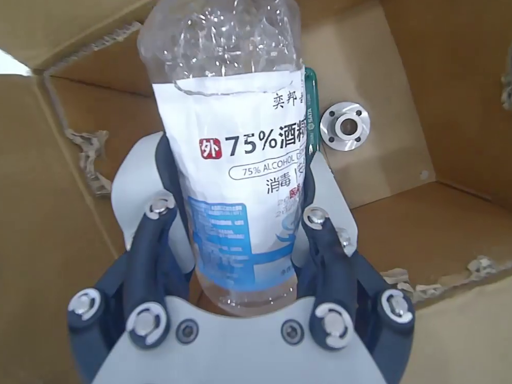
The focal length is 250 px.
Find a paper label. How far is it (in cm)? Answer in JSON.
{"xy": [236, 133], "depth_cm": 8.8}
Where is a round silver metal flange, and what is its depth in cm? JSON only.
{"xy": [344, 123], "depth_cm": 28.1}
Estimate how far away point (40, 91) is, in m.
0.169
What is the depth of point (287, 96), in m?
0.091
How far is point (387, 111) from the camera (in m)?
0.284
